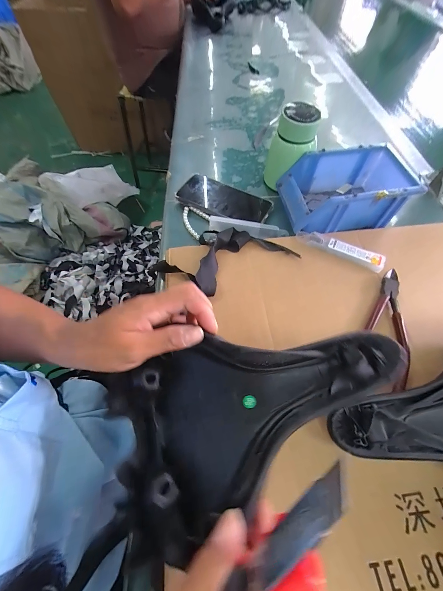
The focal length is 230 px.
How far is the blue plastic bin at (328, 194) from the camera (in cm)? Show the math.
Edge pixels: (280, 198), (424, 186)
Actual size ≈ 23.5 cm
Apparent size = √((424 − 280)² + (198 − 186)²) = 144 px
Depth = focal length × actual size ÷ apparent size = 230 × 23.5 ÷ 144 = 37.5 cm
